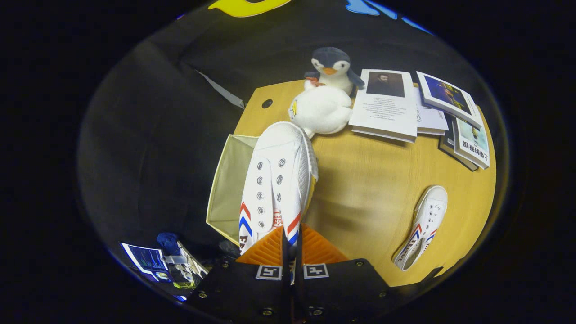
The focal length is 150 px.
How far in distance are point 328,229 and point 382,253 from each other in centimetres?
17.7

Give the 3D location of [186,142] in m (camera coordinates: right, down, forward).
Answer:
(-0.680, -0.184, 0.755)

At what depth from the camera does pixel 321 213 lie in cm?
37.4

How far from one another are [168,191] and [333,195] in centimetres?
95.6

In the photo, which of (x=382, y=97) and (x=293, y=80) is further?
(x=293, y=80)

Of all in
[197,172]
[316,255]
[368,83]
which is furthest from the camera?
[197,172]

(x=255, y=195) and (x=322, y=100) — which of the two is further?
(x=322, y=100)

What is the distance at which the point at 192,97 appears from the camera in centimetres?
68.3

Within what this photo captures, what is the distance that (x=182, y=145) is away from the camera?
2.422 ft

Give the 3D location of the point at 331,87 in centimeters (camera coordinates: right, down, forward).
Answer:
(10.5, -24.9, 33.4)

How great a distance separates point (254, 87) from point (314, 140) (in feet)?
2.107

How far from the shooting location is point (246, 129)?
2.070 ft

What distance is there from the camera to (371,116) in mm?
305

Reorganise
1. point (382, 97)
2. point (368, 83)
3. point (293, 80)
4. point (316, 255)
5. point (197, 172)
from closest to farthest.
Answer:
point (316, 255) < point (382, 97) < point (368, 83) < point (293, 80) < point (197, 172)

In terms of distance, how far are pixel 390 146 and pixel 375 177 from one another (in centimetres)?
10.9

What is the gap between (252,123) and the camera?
623 millimetres

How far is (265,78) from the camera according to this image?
64.8 cm

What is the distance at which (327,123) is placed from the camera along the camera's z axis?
35.2 centimetres

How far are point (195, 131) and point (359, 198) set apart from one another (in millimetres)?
991

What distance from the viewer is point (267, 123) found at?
579 mm

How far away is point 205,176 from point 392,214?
42.33 inches

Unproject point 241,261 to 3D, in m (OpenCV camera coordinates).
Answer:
(-0.034, 0.071, 0.075)

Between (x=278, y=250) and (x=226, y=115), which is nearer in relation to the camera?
(x=278, y=250)
